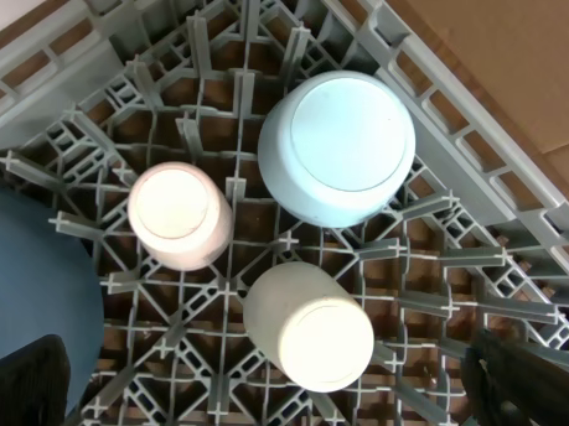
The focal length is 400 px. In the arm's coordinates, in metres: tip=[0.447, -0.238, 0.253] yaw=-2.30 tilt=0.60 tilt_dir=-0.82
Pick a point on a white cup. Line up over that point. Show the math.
White cup: at (308, 326)
Spot straight below the gripper: (241, 313)
Error right in the picture ≈ 0.035 m
Error up in the picture ≈ -0.002 m
Picture right, in the arm's axes = (cos(yaw), sin(yaw)) = (cos(-2.30), sin(-2.30)) = (-0.666, -0.746)
Picture up, in the arm's axes = (-sin(yaw), cos(yaw)) = (0.746, -0.666)
Move = error right * picture right + error up * picture up = 0.035 * (-0.666, -0.746) + (-0.002) * (0.746, -0.666) = (-0.025, -0.025) m
New position = tip + move = (0.447, -0.238) + (-0.025, -0.025) = (0.422, -0.263) m
Distance to move = sqrt((-0.025)^2 + (-0.025)^2) = 0.035 m
Lined up before moving (within 0.02 m)? 0.035 >= 0.02, so no
